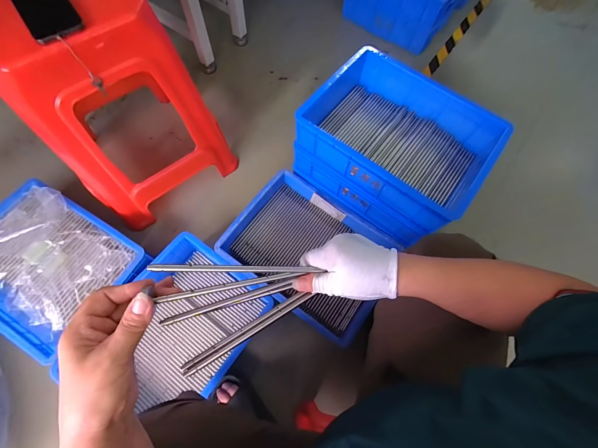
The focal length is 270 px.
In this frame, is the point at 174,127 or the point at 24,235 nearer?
the point at 24,235

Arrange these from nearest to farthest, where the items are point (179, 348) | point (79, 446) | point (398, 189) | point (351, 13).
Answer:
point (79, 446) < point (398, 189) < point (179, 348) < point (351, 13)

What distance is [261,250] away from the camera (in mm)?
752

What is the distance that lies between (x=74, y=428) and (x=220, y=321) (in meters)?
0.492

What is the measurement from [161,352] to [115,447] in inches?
18.19

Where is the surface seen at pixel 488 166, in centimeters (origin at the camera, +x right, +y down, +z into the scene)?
(38.0, -11.6, 54.8)

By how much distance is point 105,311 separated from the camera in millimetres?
255

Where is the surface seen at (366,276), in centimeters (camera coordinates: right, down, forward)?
(7.3, 5.6, 29.5)

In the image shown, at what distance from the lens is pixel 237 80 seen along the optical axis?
0.989m

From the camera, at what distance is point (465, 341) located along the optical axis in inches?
13.26

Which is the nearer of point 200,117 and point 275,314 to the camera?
point 275,314

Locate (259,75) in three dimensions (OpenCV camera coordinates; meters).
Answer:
(-0.143, -0.544, 1.000)

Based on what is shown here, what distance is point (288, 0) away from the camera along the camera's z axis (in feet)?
3.685

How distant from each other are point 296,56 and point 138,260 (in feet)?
3.032

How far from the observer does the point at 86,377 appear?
0.220 meters

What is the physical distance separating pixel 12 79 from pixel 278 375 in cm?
77.0

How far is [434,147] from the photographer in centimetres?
68.1

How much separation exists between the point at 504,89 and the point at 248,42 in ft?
3.338

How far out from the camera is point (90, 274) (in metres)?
0.648

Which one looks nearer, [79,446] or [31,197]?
[79,446]

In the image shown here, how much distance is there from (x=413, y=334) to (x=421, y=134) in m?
0.495

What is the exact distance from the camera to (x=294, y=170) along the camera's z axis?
2.543ft

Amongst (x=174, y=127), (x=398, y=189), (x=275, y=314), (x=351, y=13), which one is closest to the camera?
(x=275, y=314)
